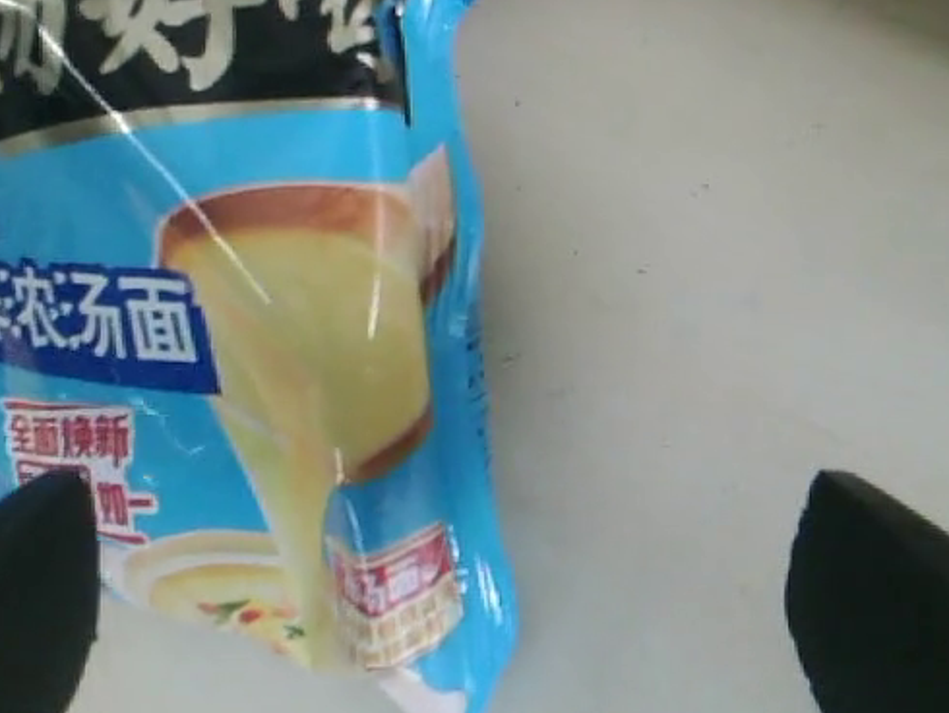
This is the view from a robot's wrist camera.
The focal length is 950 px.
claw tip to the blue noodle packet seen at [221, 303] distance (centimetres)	5.3
